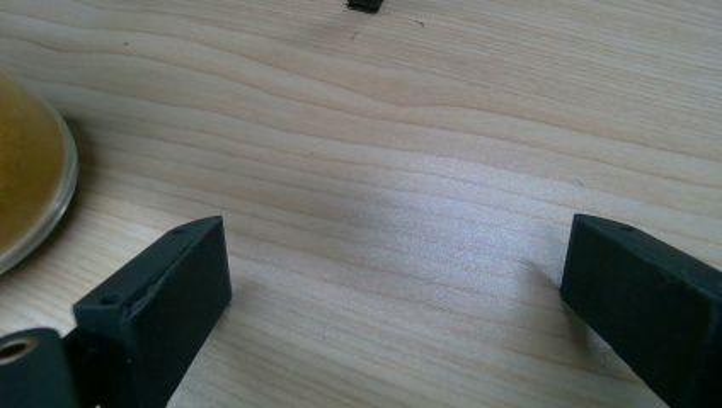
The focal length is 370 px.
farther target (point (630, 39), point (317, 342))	point (630, 39)
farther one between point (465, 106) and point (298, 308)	point (465, 106)
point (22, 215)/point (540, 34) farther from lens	point (540, 34)
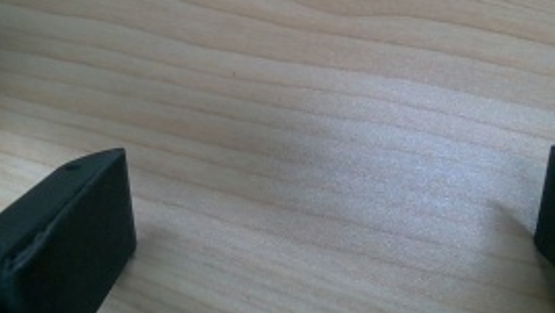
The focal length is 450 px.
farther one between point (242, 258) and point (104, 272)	point (242, 258)
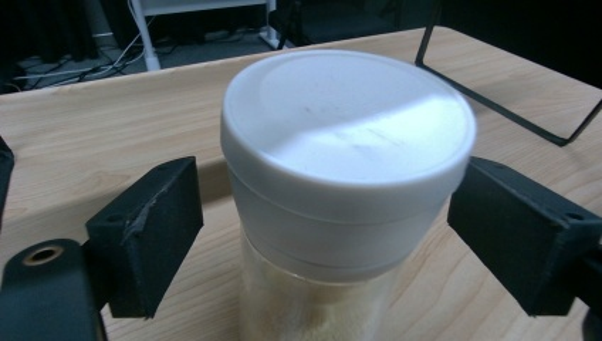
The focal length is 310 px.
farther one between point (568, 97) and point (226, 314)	point (568, 97)
